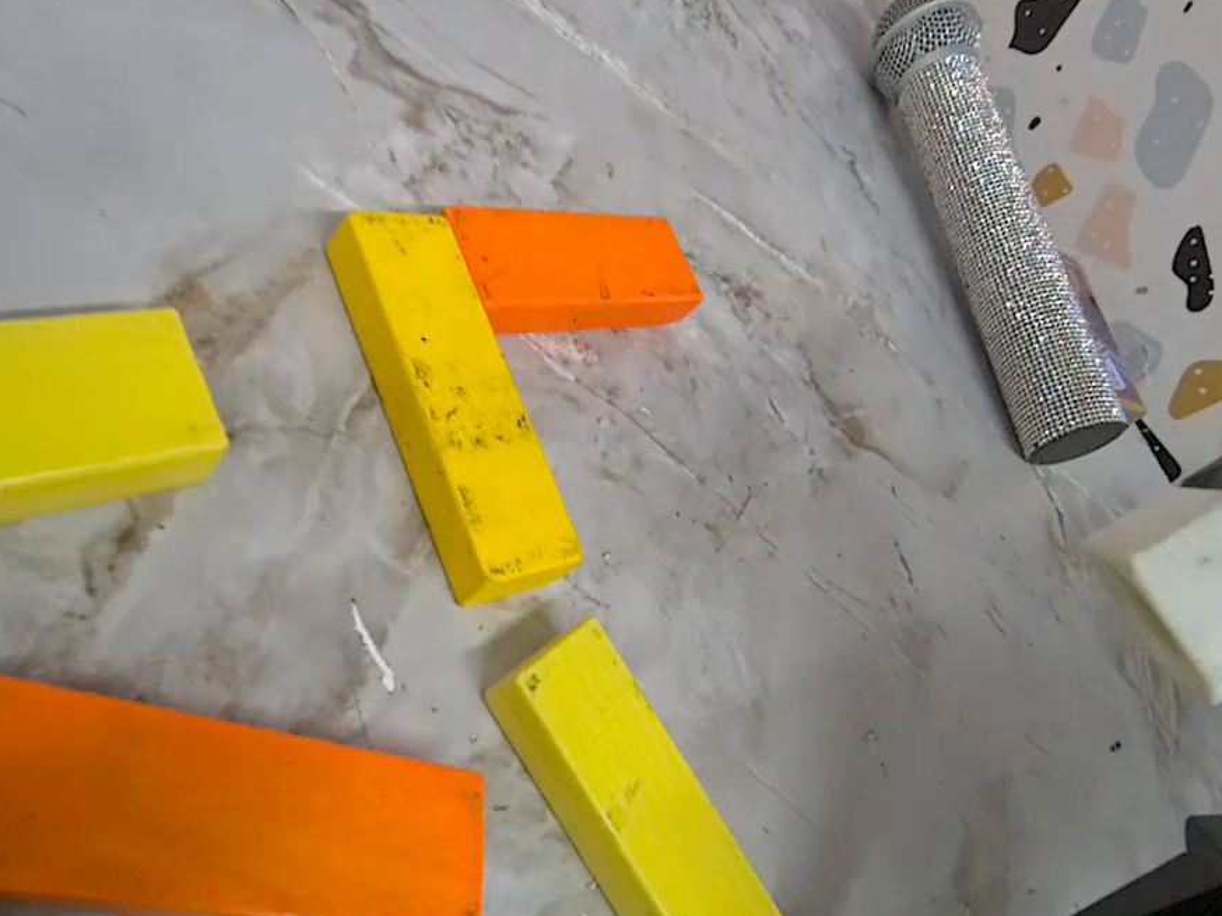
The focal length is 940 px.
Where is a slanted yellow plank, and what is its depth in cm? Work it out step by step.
Position in the image: (649, 842)
Endpoints: (599, 889), (719, 814)
Size in pixels = sqrt((719 - 599)^2 + (889 - 814)^2) = 142 px
Actual size: about 3.2 cm
Depth = focal length * actual size / size in pixels = 940 * 3.2 / 142 = 21.2 cm
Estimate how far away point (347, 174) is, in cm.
24.5
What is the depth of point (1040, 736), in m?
0.33
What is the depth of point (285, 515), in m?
0.20
